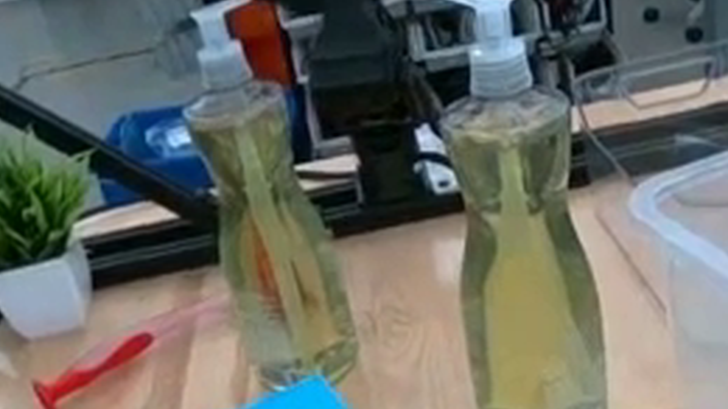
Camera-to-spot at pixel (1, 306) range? 0.716 meters
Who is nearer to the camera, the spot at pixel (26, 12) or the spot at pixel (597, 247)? the spot at pixel (597, 247)
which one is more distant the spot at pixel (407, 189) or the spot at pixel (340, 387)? the spot at pixel (407, 189)
